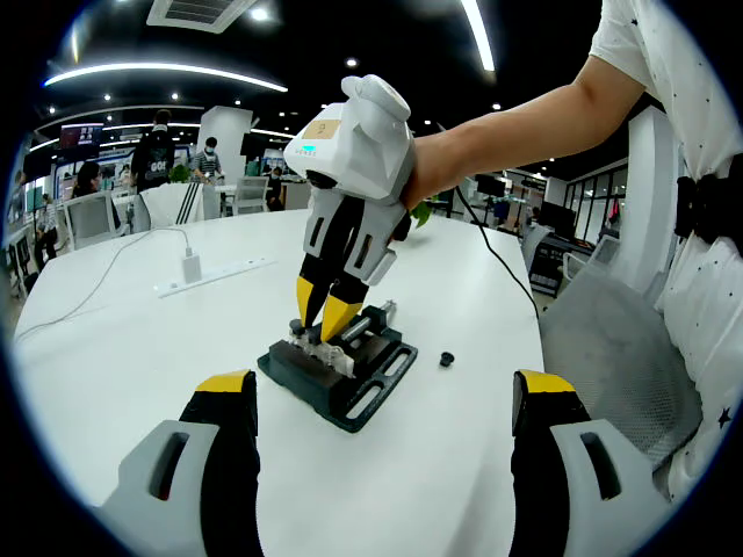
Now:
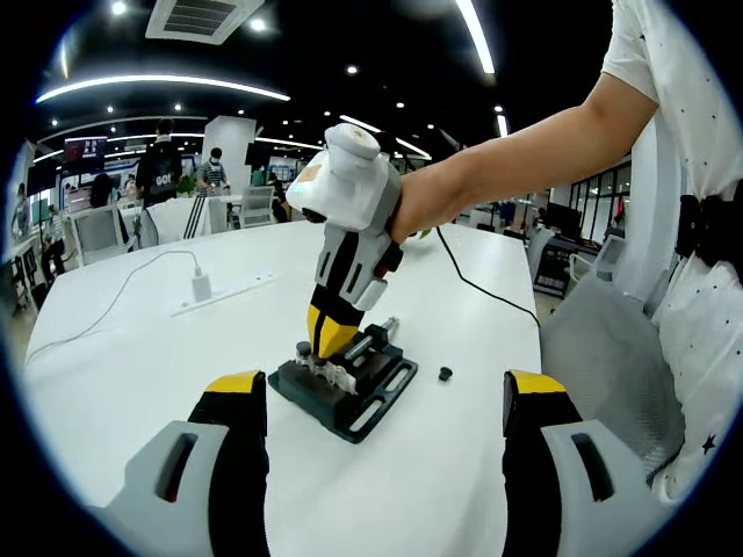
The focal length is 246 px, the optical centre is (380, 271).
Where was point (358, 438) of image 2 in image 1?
[355, 426]
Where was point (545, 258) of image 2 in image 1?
[538, 256]
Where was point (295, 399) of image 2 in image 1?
[287, 383]
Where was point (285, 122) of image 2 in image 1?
[281, 114]
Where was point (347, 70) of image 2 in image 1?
[347, 63]
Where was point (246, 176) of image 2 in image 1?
[241, 167]
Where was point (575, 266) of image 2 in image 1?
[569, 264]
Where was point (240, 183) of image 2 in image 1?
[235, 174]
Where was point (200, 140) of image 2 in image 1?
[195, 131]
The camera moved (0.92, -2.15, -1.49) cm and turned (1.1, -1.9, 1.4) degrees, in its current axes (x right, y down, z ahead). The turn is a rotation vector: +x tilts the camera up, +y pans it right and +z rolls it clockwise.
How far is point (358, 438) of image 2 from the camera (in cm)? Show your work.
Same point in image 1: (355, 426)
Lens distortion: too large to triangulate
Depth: about 20.1 cm
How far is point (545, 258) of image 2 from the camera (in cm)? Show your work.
Same point in image 1: (538, 256)
Lens distortion: too large to triangulate
Depth: about 244.3 cm
